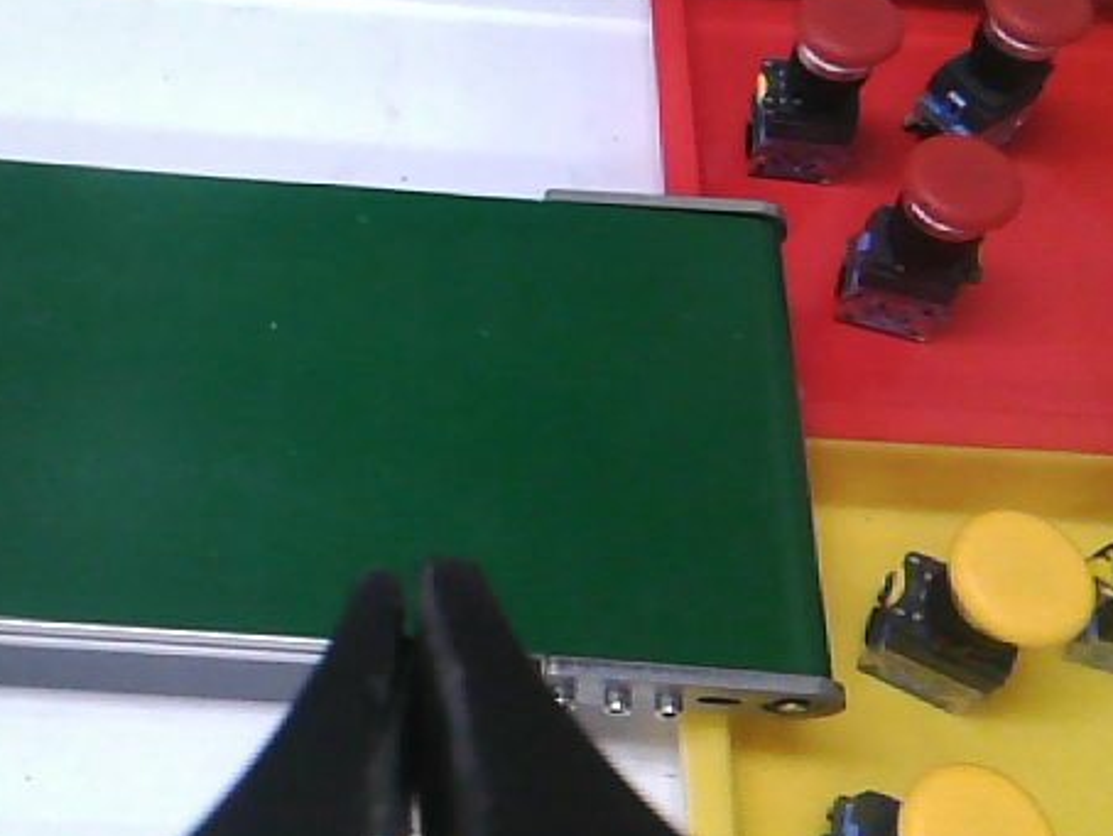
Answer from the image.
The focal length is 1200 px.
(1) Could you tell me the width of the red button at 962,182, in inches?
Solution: 1.5 inches
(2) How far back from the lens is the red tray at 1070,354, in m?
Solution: 0.445 meters
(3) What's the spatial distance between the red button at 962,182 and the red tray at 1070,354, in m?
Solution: 0.102 meters
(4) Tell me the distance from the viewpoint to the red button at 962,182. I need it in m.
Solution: 0.389 meters
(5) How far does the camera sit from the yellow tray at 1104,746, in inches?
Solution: 14.6 inches
